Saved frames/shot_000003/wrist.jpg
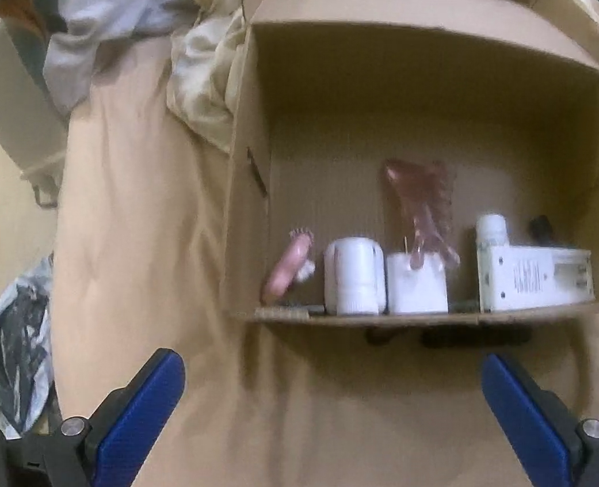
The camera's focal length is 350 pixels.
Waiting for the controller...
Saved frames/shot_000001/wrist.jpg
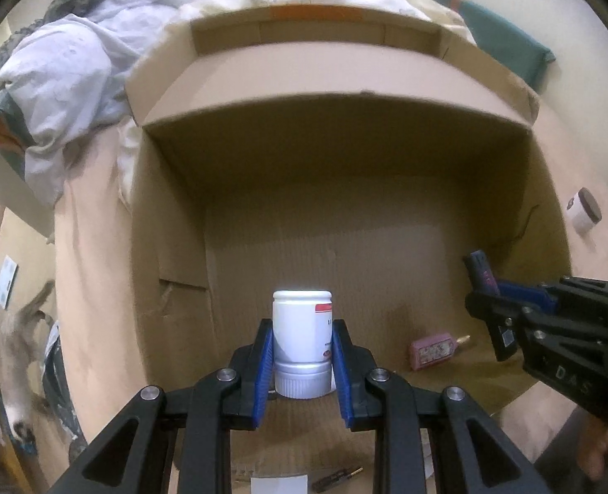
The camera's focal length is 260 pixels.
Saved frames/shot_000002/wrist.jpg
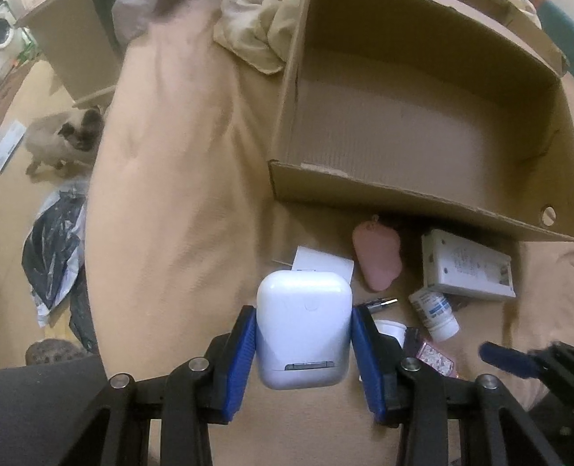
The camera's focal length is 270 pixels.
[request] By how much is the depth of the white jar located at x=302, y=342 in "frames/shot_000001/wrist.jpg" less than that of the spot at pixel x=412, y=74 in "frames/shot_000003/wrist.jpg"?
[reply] 14 centimeters
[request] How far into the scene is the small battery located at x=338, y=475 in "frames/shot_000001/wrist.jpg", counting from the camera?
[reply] 14 centimeters
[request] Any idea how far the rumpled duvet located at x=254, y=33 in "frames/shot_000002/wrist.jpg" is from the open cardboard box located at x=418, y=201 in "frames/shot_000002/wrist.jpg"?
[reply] 26 centimeters
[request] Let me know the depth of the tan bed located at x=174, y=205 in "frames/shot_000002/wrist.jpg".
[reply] 21 centimeters
